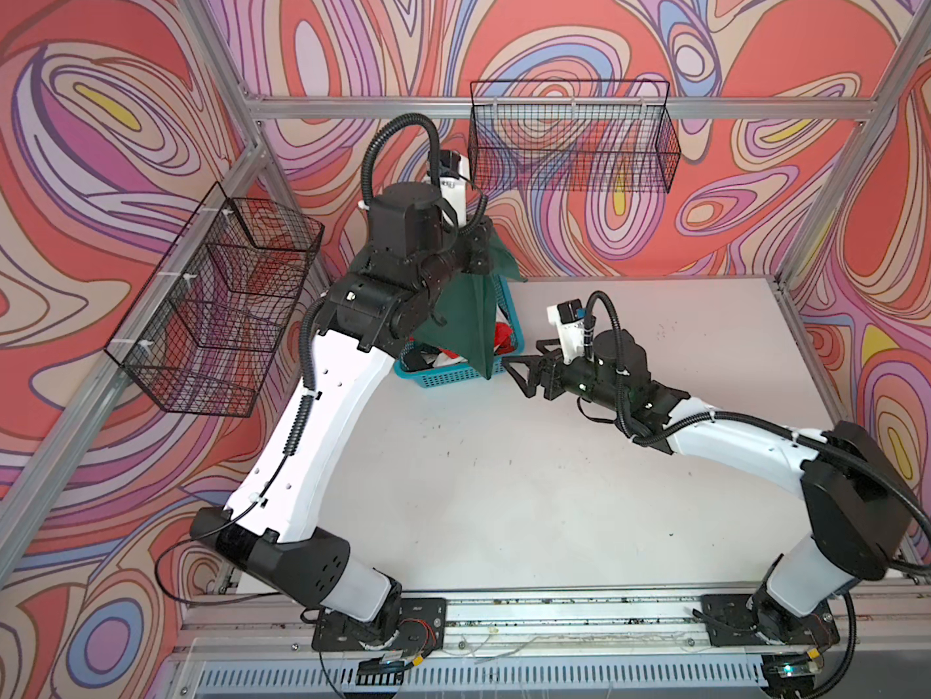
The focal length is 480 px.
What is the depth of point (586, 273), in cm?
128.9
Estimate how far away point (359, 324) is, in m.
0.441
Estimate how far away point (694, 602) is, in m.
0.783
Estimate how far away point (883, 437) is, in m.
0.935
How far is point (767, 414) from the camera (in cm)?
100.3
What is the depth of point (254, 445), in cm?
97.5
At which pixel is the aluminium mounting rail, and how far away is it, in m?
(636, 648), 0.729 m
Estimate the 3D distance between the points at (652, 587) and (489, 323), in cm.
63.2
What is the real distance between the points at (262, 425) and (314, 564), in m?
0.670
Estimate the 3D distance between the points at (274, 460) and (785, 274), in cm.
125.1
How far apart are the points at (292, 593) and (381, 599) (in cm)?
25.7
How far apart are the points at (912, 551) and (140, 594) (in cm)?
125.1
